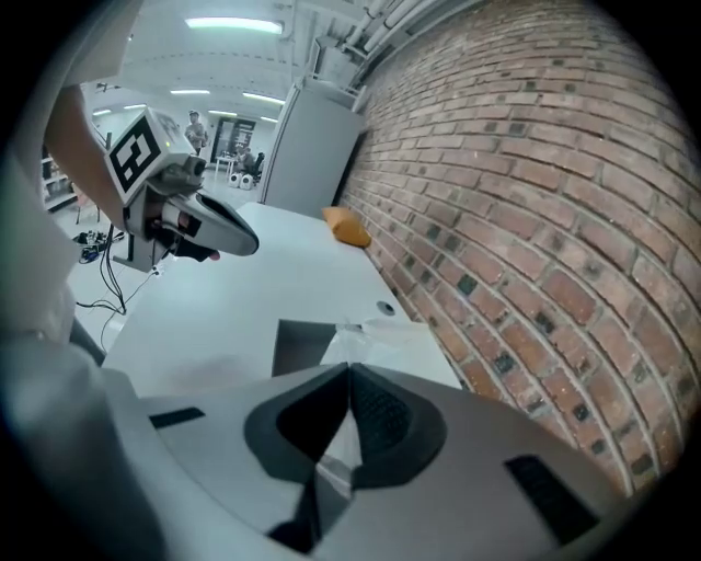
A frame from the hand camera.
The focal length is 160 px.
Which lies at the greater depth: the point at (335, 127) or the point at (299, 272)? Reply in plain English.
I think the point at (335, 127).
In this picture, how far from the camera is the point at (392, 237)? Round it. Reply in plain English.
I'd say 61 centimetres.
Is the point at (443, 189) nearer to the camera than the point at (236, 164), or the other way round? Reply in plain English.
The point at (443, 189) is closer to the camera.
Is the gap between the camera and the point at (266, 316) smaller than 20 centimetres? Yes or no?
No
Find the depth of the point at (364, 279). Round it. Reply in plain English.
53 centimetres or so.
Please give distance of the point at (236, 164) from the point at (266, 316). Round it. Reply in plain English.
My estimate is 614 centimetres.
